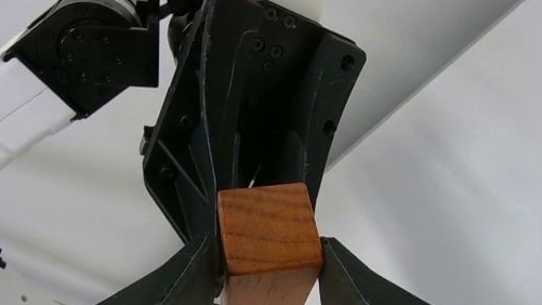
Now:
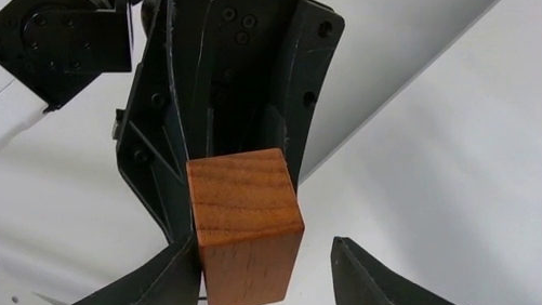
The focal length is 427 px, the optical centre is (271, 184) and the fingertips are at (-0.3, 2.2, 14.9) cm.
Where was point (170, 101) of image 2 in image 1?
[198, 124]
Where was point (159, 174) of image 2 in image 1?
[183, 191]
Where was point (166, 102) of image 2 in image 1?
[193, 123]
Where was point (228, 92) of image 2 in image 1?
[251, 114]
